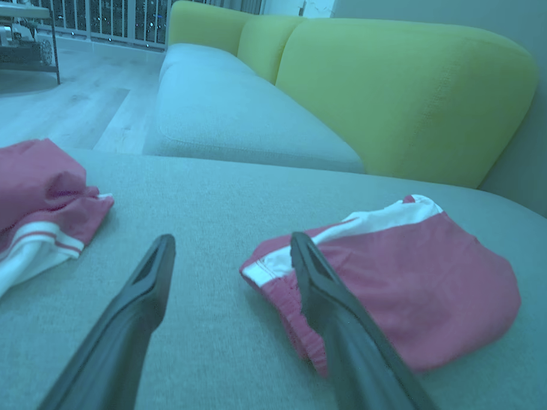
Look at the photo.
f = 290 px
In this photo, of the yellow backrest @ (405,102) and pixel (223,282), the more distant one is the yellow backrest @ (405,102).
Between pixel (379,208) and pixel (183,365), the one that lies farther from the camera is pixel (379,208).
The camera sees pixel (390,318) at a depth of 9.1 inches.
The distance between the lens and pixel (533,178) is 28.9 inches.
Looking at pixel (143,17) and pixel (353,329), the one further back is pixel (143,17).
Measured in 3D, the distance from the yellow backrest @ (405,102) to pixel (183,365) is 29.2 inches.
